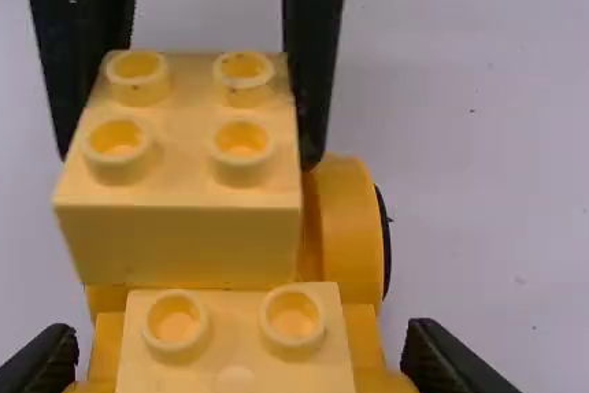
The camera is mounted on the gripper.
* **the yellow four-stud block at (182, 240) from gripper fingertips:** 3.3 cm
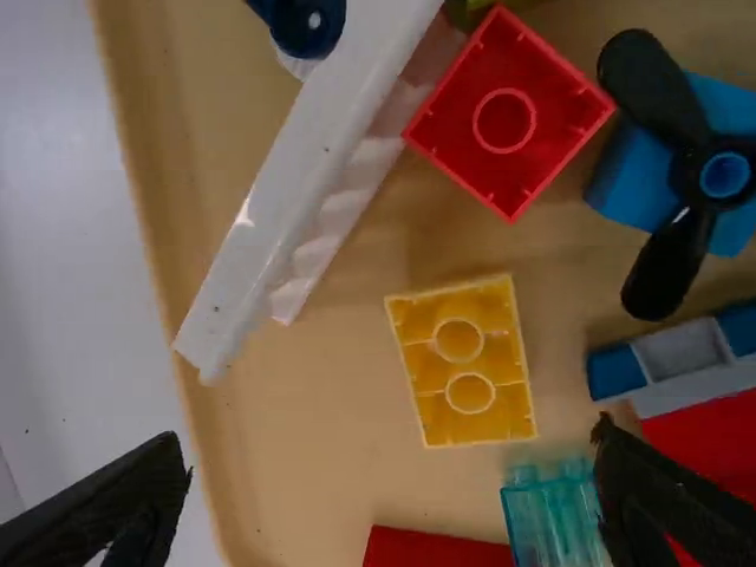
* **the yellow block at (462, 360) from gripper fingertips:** 3.5 cm
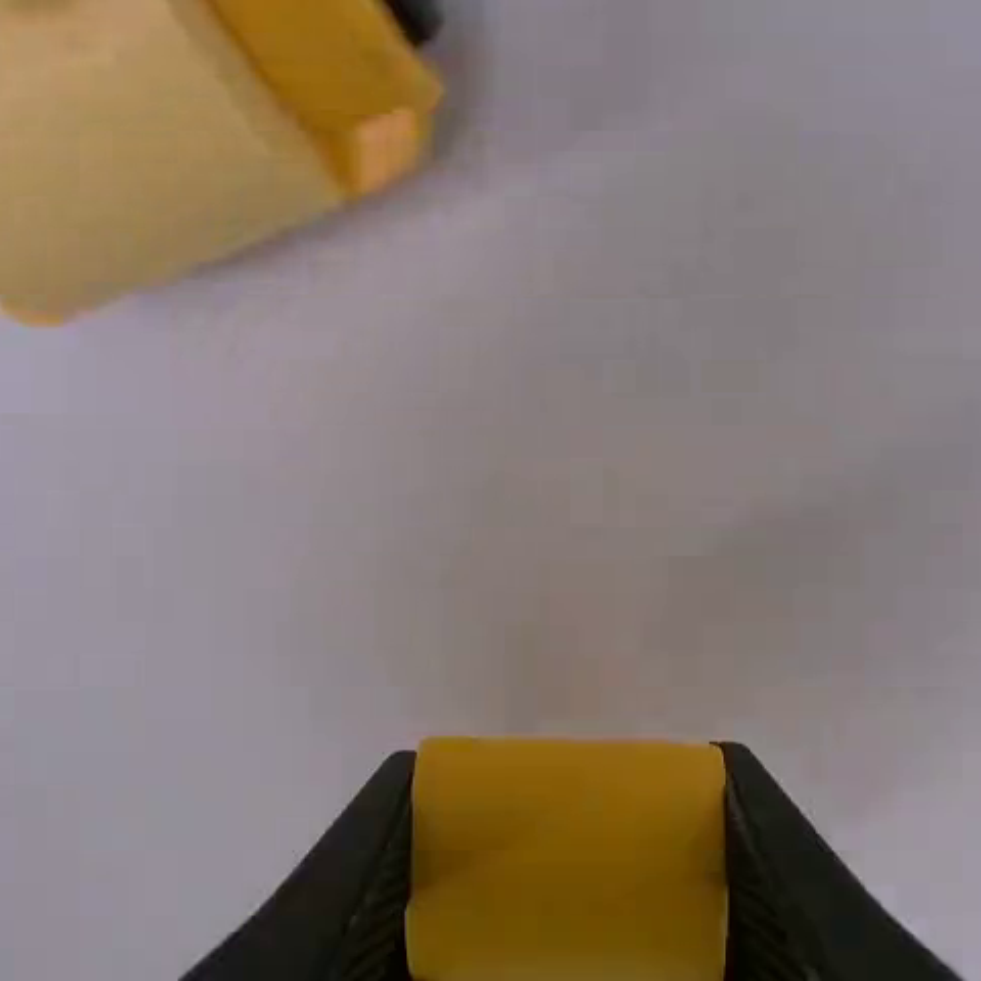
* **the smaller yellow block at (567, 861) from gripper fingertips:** 1.7 cm
